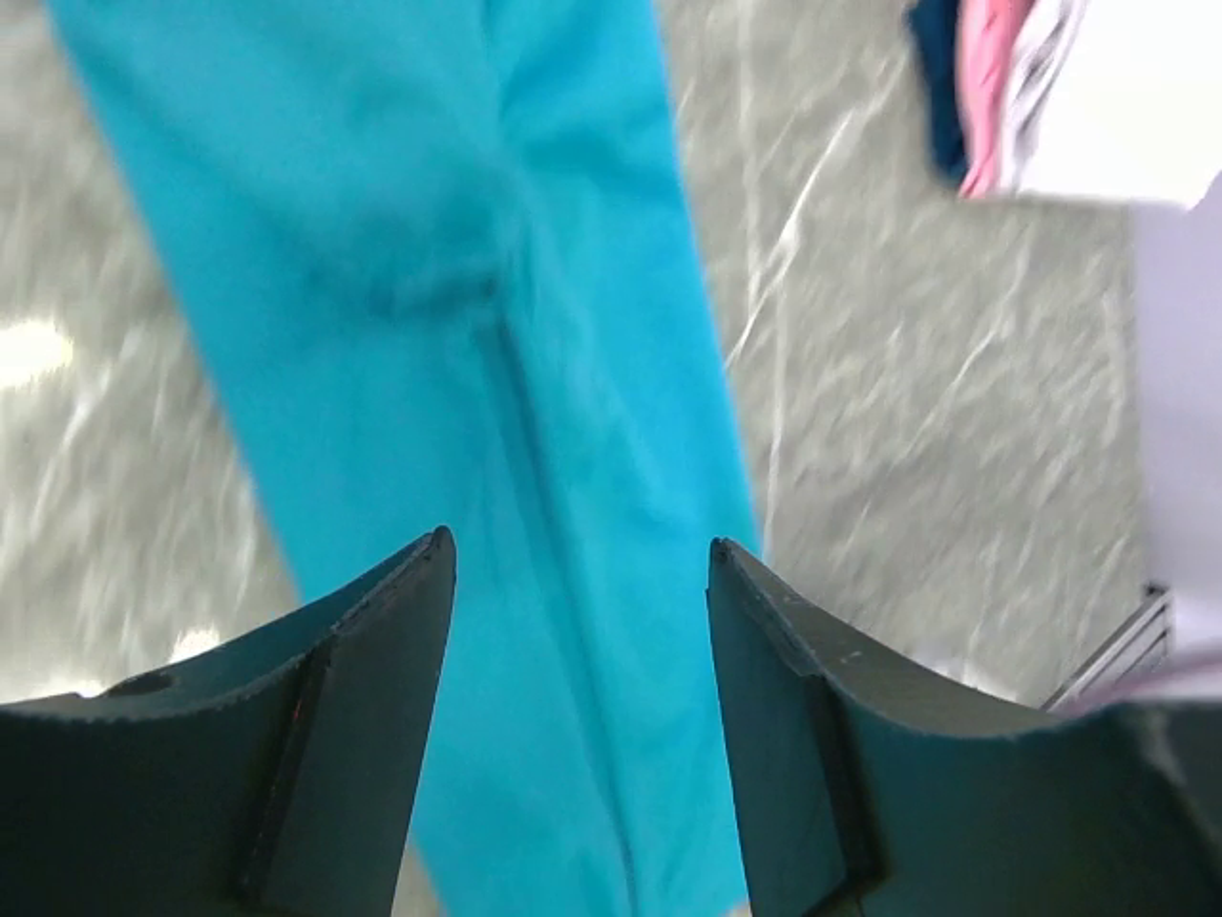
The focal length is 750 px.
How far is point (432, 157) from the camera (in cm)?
27.5
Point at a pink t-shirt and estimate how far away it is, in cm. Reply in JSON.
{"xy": [990, 33], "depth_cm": 40.1}
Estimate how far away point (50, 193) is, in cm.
22.5
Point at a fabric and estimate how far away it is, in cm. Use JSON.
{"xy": [413, 205], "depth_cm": 27.3}
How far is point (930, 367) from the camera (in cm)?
46.9
